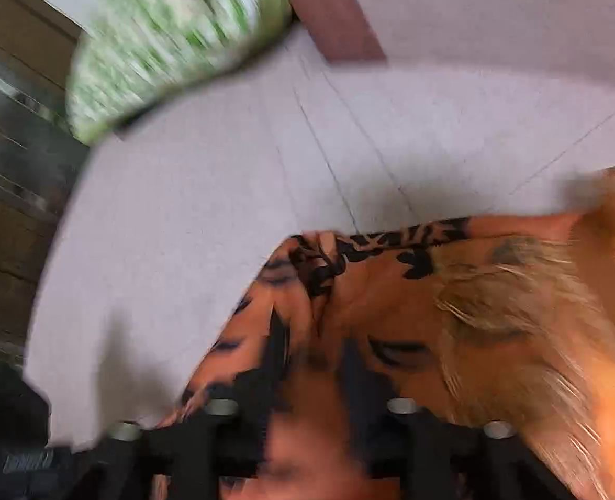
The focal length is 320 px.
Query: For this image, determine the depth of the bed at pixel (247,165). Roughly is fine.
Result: ~25 cm.
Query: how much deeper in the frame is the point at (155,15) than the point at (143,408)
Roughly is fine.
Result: ~6 cm.
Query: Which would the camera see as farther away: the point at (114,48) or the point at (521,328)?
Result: The point at (114,48).
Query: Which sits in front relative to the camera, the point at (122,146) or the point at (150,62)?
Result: The point at (150,62).
